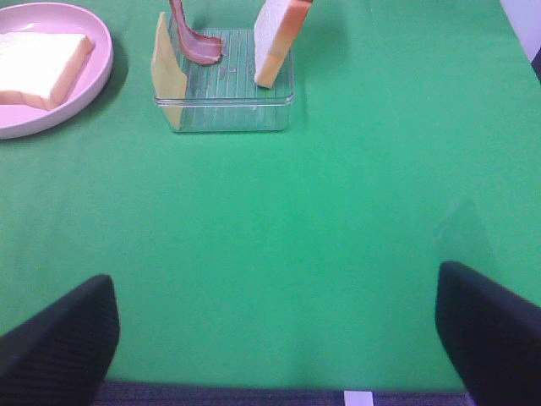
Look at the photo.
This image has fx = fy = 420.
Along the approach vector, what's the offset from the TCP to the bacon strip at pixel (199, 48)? 42.7 centimetres
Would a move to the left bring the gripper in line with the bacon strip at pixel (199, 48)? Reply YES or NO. YES
